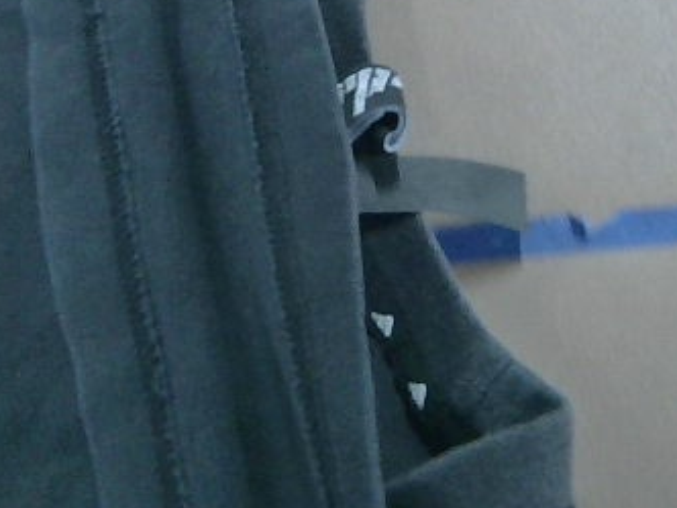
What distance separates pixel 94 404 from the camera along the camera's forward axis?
0.193 meters

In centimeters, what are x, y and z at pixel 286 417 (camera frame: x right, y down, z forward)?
(-0.9, 2.9, 17.3)

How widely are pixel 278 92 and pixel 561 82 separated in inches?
3.04

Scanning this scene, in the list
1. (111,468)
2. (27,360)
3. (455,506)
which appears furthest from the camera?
(27,360)

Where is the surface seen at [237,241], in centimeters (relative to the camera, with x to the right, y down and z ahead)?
(-2.0, -0.3, 18.8)

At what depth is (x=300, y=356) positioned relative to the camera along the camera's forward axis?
17.6cm

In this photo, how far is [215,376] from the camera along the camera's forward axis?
0.594ft

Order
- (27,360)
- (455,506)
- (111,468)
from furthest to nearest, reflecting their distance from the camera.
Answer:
(27,360), (111,468), (455,506)

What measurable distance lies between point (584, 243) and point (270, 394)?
0.281 ft

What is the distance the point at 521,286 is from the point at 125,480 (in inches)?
3.70

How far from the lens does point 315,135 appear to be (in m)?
0.193

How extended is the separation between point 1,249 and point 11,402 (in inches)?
1.38

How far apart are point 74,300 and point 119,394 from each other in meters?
0.024

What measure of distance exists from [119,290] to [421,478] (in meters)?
0.073

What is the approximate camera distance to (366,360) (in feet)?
0.581

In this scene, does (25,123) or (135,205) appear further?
(25,123)

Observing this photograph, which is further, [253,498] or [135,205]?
[135,205]

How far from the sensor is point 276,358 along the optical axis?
177 millimetres

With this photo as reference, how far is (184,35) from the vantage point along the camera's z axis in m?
0.209

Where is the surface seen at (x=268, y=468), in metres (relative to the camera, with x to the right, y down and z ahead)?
(-0.012, 0.037, 0.172)

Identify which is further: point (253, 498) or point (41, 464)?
point (41, 464)

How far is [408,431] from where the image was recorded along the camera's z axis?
0.189m

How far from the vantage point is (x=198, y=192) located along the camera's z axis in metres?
0.194
